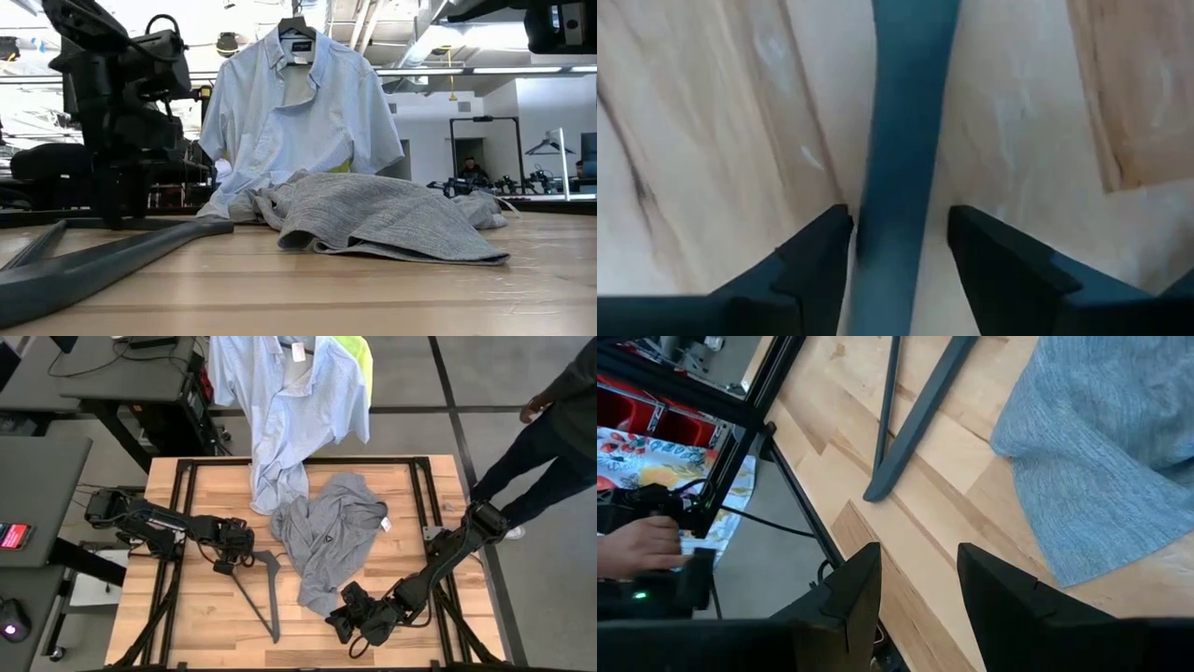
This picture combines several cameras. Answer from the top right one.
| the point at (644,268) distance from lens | 11.0 centimeters |
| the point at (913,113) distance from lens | 9.4 centimeters |
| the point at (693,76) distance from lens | 9.1 centimeters |
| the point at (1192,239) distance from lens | 9.3 centimeters |
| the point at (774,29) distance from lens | 8.6 centimeters |
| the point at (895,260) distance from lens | 10.6 centimeters |
